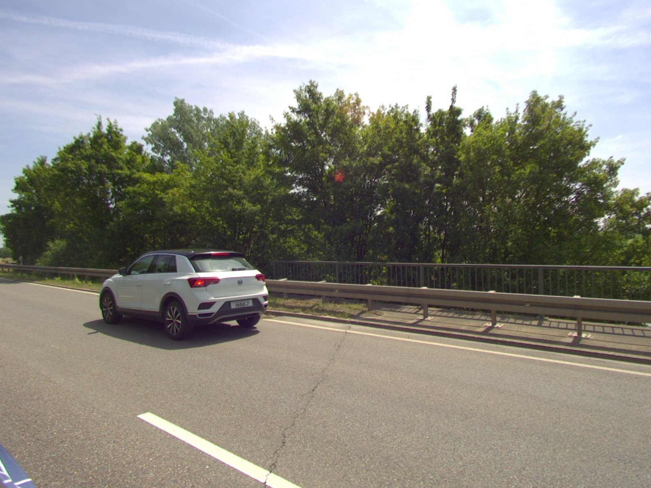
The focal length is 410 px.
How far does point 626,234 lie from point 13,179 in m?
42.3

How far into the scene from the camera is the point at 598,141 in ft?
33.5

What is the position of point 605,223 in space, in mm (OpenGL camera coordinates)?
(7983, 575, -11938)

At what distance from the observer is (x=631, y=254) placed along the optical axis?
445 inches

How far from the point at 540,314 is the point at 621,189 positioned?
6402 mm

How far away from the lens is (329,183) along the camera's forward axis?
14.9m

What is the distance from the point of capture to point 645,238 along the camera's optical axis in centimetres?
1124

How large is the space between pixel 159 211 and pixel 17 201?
74.3ft

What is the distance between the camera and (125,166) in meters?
27.5

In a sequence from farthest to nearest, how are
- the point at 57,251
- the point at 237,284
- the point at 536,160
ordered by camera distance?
the point at 57,251 > the point at 536,160 > the point at 237,284

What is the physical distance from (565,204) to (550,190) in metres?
0.56

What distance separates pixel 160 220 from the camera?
71.5 ft

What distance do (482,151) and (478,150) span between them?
5.25 ft

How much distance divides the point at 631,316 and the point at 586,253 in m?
3.85

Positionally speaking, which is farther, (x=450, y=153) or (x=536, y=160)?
(x=450, y=153)

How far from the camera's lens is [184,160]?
24034 millimetres

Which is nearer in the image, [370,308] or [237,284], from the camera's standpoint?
[237,284]

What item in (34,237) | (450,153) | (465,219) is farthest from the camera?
(34,237)

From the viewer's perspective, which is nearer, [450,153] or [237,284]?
[237,284]

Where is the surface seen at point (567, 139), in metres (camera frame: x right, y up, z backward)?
(5.78, 2.44, -9.98)

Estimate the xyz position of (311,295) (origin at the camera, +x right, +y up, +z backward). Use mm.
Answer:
(-217, -774, -6356)

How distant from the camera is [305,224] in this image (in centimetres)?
1489

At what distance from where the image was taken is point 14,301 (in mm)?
13349
